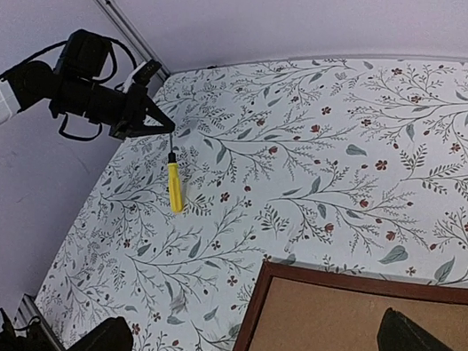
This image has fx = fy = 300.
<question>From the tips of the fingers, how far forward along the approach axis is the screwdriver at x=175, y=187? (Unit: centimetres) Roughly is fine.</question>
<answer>38</answer>
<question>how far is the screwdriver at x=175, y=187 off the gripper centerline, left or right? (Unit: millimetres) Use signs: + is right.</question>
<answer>-122</answer>
